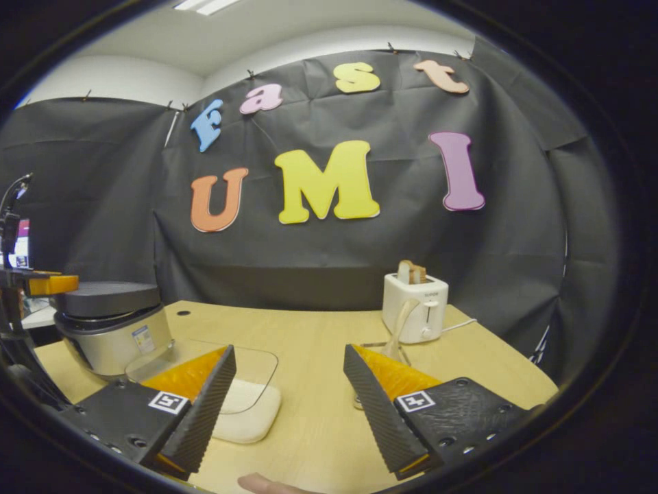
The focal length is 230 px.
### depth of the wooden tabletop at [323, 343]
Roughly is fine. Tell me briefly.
The wooden tabletop at [323, 343] is at a depth of 50 centimeters.

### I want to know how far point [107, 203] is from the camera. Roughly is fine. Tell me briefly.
In this image, the depth of point [107, 203] is roughly 67 centimeters.

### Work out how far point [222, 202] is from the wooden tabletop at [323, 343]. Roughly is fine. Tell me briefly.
Between point [222, 202] and the wooden tabletop at [323, 343], the distance is 75 centimeters.

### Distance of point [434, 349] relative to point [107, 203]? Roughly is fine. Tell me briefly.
The distance of point [107, 203] from point [434, 349] is about 141 centimeters.

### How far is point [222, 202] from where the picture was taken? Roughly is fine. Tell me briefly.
From the lens, point [222, 202] is about 86 centimeters away.

